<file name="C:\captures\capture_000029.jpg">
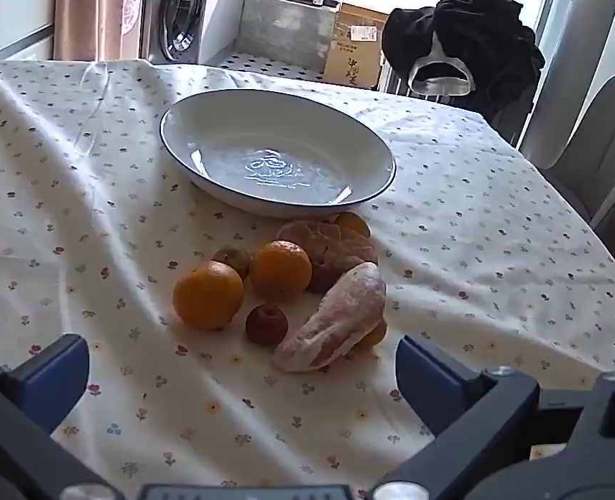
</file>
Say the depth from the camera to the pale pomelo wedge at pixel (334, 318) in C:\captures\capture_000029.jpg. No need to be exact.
Approximately 12 in.
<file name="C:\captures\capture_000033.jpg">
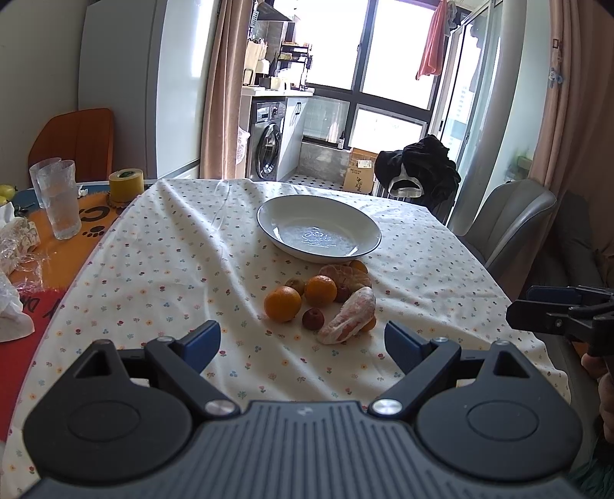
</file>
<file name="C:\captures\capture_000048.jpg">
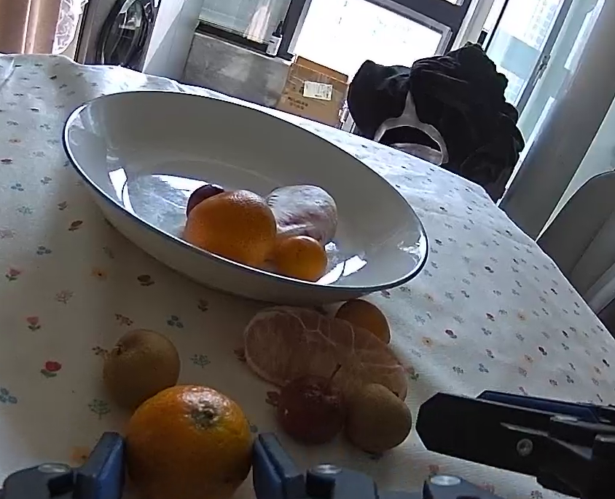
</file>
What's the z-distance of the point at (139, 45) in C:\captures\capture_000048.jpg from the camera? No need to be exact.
I'd estimate 76 in.
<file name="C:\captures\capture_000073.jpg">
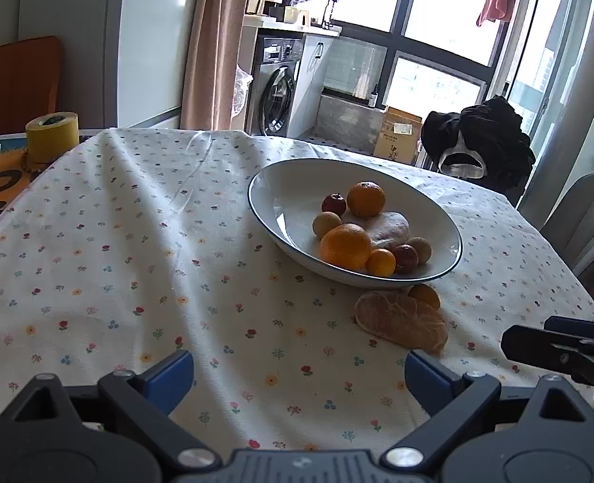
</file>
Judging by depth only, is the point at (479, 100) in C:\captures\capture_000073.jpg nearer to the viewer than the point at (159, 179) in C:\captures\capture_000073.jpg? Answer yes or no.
No.
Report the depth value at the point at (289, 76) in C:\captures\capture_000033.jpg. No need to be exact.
About 97 in from the camera.
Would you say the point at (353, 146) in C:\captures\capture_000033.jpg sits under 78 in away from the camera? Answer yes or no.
No.
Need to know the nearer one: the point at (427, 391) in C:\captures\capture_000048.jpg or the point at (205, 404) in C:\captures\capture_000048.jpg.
The nearer one is the point at (205, 404) in C:\captures\capture_000048.jpg.
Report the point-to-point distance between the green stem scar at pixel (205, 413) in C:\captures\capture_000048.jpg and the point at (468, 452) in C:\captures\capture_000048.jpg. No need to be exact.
approx 3 in
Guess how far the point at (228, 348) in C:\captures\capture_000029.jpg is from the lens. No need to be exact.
That's 12 in.
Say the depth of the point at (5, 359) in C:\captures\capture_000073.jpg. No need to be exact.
6 in.
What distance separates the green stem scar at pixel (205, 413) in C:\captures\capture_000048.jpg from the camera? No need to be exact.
It's 5 in away.
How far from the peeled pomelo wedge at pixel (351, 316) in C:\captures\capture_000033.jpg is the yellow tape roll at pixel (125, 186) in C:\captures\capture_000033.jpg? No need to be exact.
Looks like 20 in.
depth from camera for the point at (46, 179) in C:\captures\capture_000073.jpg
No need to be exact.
I'd estimate 13 in.
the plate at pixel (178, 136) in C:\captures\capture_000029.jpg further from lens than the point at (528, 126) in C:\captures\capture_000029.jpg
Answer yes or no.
No.
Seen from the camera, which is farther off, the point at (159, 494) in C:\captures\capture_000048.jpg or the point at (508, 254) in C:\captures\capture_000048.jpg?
That would be the point at (508, 254) in C:\captures\capture_000048.jpg.
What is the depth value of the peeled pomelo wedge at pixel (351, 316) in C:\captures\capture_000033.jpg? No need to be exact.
Close to 12 in.
